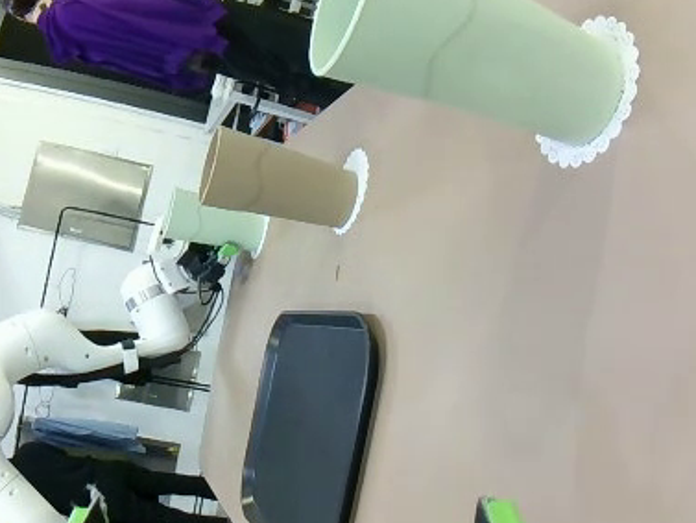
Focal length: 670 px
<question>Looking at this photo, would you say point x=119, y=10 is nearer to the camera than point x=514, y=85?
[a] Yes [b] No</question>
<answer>b</answer>
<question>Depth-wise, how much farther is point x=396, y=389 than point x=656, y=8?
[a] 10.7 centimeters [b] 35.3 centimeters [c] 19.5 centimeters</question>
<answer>c</answer>
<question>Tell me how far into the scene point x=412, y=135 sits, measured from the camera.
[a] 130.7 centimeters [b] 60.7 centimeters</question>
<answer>b</answer>
